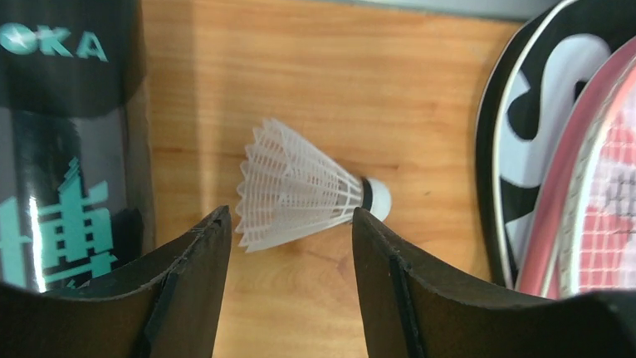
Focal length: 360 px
**I want to know the distance between the gripper fingertips and the pink racket at <535, 284>. A rough figure will do. Reply in plain English.**
Distance from the fingertips to the pink racket at <535, 284>: 5 inches.

**What's the forward offset of the feather shuttlecock at <301, 193> from the fingertips along the tool axis? A rough figure will do. Reply in plain English.**
In the pointing direction, the distance still to close between the jaws and the feather shuttlecock at <301, 193> is 1 inch.

**am I lined up on the feather shuttlecock at <301, 193> to within 0.4 inches**
nope

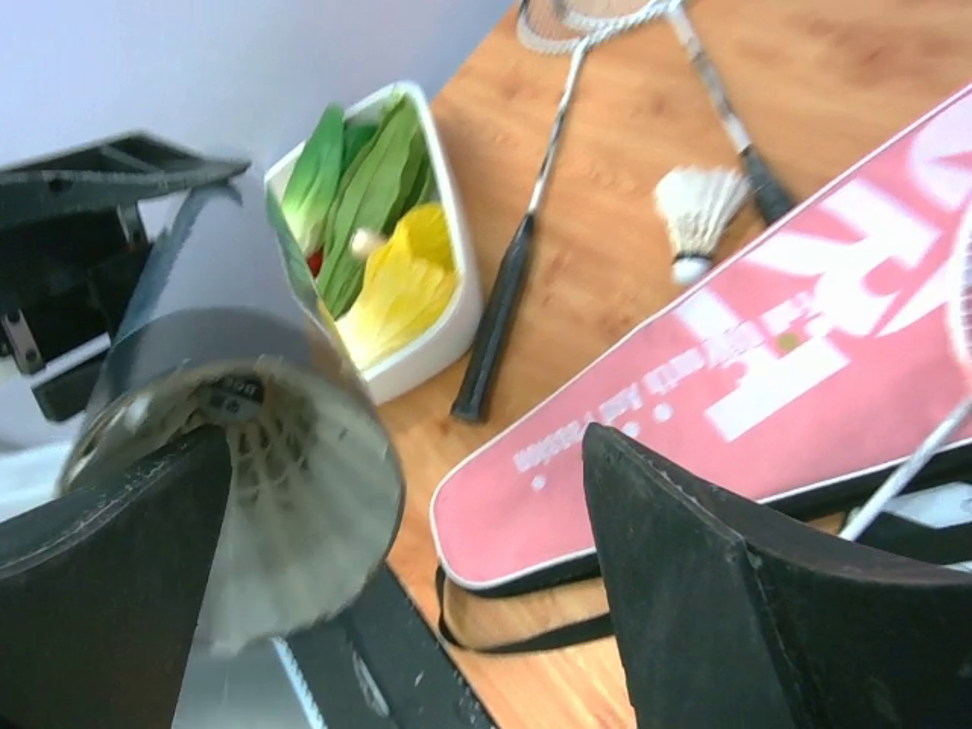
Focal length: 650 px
**I want to know the distance between the gripper fingertips and the feather shuttlecock at <700, 196>. A rough figure will do. Reply in plain English.**
Distance from the fingertips to the feather shuttlecock at <700, 196>: 16 inches.

**What's the forward offset of the black handle at <468, 409> from the fingertips along the tool axis? A rough figure will do. Reply in plain English.**
In the pointing direction, the distance still to close between the jaws and the black handle at <468, 409> is 9 inches.

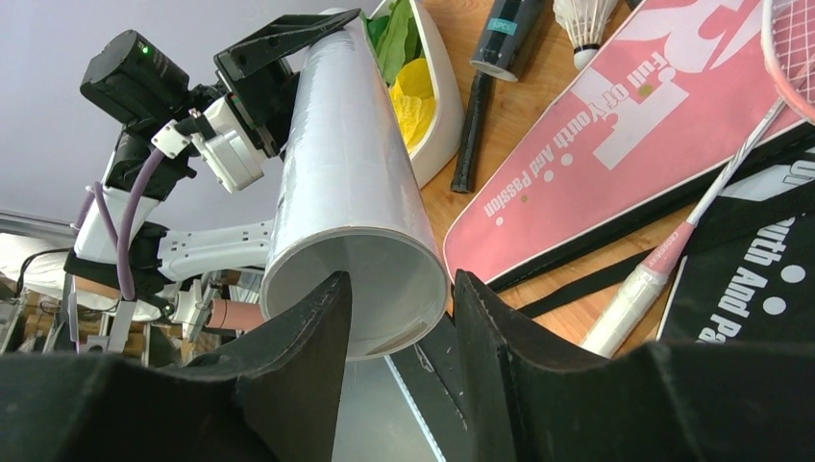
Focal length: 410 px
**I want to know the distance between the gripper fingertips and the pink racket at <788, 34>. A rough figure will do. Reply in plain English.**
Distance from the fingertips to the pink racket at <788, 34>: 13 inches.

**What's the forward offset of the feather shuttlecock at <584, 33> from the fingertips along the tool axis? A rough figure will do. Reply in plain English.**
In the pointing direction, the distance still to close between the jaws and the feather shuttlecock at <584, 33> is 14 inches.

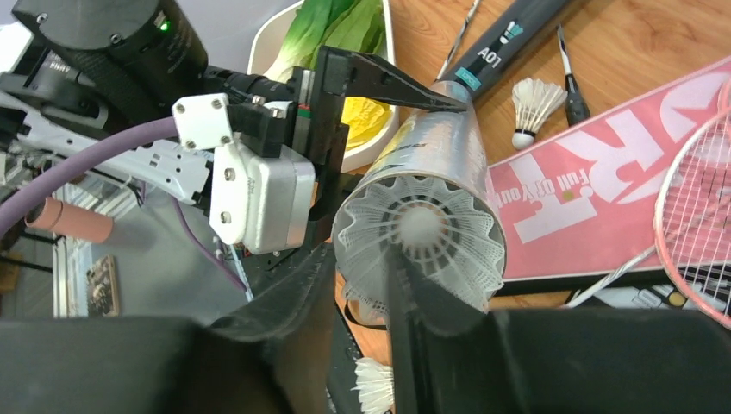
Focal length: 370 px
**I want to know the distance between the gripper fingertips and the feather shuttlecock at <539, 97>. A rough figure will do. Reply in plain English.**
Distance from the fingertips to the feather shuttlecock at <539, 97>: 16 inches.

**What's the forward offset of the pink racket at <691, 223> from the fingertips along the tool axis? A rough figure will do. Reply in plain English.**
In the pointing direction, the distance still to close between the jaws and the pink racket at <691, 223> is 5 inches.

